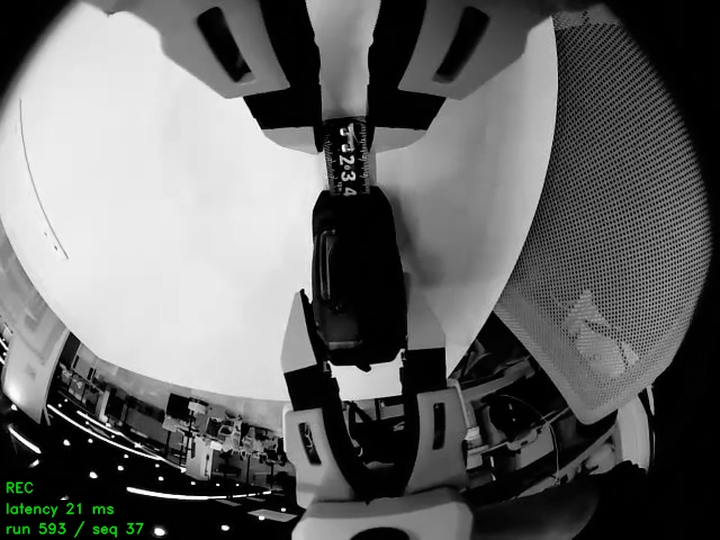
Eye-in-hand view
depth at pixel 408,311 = 12.4 centimeters
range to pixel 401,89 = 5.8 centimeters
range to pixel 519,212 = 15.8 centimeters
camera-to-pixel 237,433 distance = 303.1 centimeters
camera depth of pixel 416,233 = 17.1 centimeters
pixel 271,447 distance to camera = 384.9 centimeters
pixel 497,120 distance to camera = 11.2 centimeters
